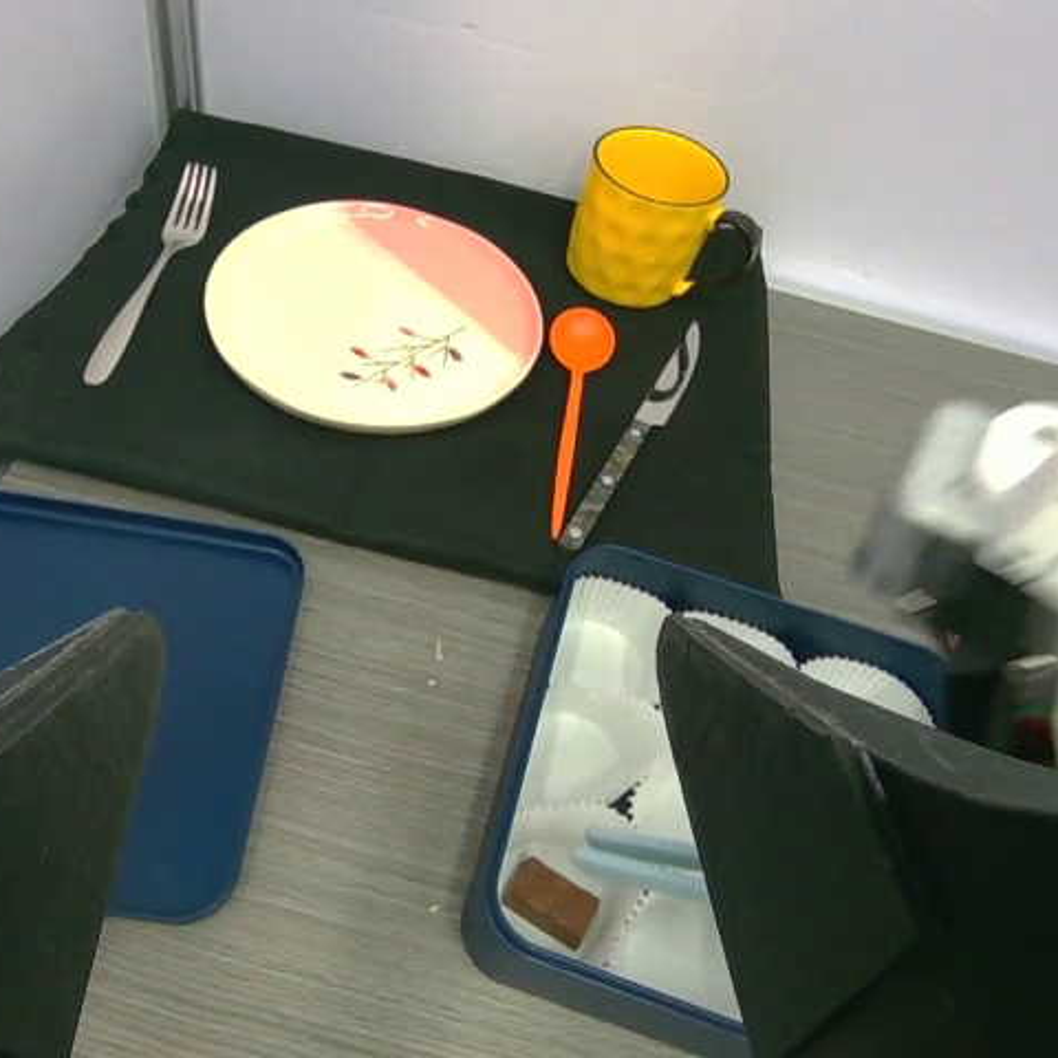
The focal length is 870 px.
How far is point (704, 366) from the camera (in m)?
0.554
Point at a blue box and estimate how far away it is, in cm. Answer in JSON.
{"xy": [560, 979], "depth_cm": 30.1}
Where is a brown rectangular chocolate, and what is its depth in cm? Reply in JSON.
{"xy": [554, 904], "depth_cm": 34.0}
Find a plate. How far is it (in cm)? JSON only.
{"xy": [373, 318], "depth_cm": 53.4}
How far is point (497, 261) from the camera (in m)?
0.575
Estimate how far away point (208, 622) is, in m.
0.410
